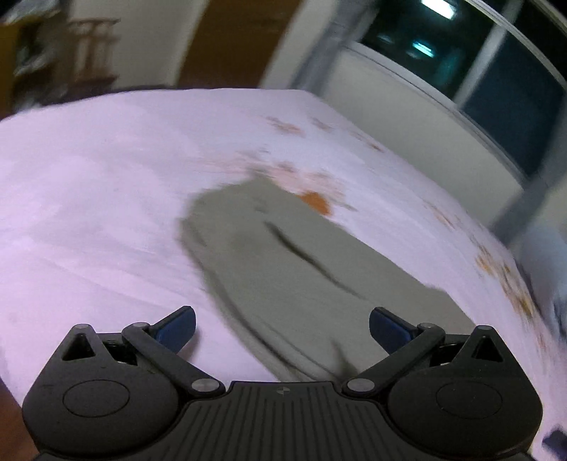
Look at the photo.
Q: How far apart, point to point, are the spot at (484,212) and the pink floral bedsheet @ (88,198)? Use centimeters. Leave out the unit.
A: 197.0
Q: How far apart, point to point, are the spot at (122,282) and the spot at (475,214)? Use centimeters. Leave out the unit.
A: 192.0
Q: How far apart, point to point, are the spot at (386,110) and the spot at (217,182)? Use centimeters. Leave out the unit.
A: 150.9
